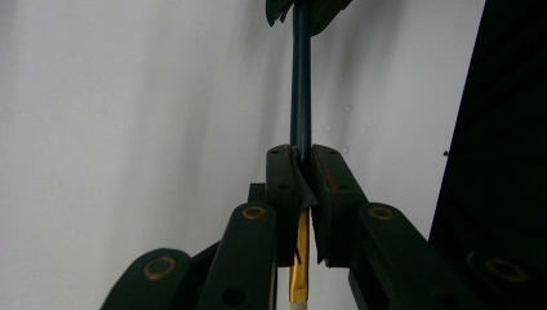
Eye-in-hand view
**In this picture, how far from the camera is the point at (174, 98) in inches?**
6.3 inches

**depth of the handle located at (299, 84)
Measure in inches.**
3.6 inches

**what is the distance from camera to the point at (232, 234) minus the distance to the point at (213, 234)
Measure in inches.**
-4.1 inches

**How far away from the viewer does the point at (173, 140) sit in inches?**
6.4 inches

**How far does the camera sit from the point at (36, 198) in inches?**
6.7 inches

